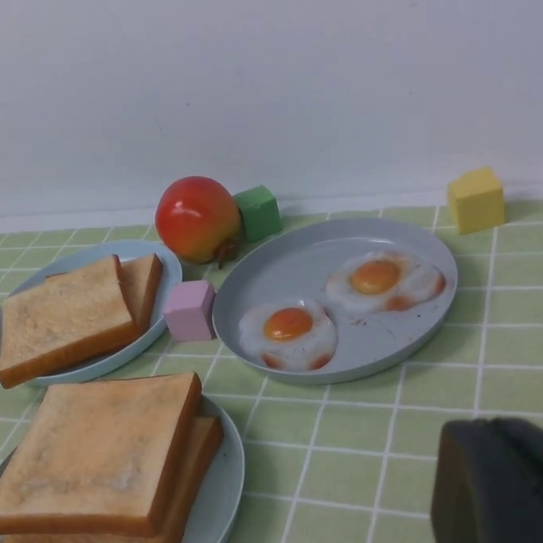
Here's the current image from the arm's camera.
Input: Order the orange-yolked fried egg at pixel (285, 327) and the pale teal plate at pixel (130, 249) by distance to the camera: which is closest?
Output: orange-yolked fried egg
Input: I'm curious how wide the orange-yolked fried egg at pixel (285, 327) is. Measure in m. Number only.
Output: 0.075
